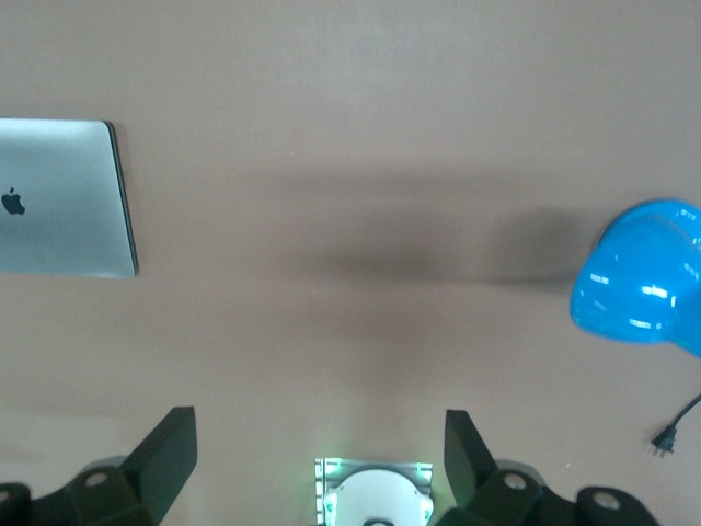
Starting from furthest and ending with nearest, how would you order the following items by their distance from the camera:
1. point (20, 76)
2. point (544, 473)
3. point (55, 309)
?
point (544, 473)
point (55, 309)
point (20, 76)

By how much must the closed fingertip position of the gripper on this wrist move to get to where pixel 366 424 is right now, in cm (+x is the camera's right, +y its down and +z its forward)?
(3.2, 19.8, 51.8)

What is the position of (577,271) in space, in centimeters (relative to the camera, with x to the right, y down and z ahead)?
(30.3, 0.9, 56.9)

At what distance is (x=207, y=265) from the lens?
0.597m

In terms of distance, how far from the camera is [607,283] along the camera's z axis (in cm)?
33.5

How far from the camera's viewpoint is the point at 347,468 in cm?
71.9

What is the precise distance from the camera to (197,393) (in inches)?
26.80

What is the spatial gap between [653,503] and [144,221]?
3.029ft

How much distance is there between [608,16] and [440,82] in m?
0.190

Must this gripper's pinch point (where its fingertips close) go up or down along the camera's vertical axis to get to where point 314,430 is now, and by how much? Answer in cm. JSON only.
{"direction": "down", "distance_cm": 21.1}

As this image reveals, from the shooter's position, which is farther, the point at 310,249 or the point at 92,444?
the point at 92,444

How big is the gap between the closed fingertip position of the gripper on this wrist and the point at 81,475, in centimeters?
8.3

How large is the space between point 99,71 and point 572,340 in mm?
719

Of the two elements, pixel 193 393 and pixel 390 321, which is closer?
pixel 390 321

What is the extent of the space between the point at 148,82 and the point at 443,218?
1.323ft

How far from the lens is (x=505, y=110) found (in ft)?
1.644

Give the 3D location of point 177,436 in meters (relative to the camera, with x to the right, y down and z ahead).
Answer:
(-0.056, 0.054, 0.133)

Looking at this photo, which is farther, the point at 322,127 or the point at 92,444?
the point at 92,444

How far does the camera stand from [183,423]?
137 millimetres

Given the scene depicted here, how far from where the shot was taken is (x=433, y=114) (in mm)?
508

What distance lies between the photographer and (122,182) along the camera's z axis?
55.7 centimetres

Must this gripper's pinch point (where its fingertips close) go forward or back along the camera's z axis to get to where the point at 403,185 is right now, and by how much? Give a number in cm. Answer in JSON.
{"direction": "forward", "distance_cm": 37.7}

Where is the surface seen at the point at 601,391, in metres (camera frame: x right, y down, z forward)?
(0.375, 0.192, 0.634)

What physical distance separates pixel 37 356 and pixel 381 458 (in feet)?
1.911

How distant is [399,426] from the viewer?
680 mm

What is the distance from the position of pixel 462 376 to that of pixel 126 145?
1.863 feet

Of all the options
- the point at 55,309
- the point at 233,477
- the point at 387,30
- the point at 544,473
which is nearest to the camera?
the point at 387,30
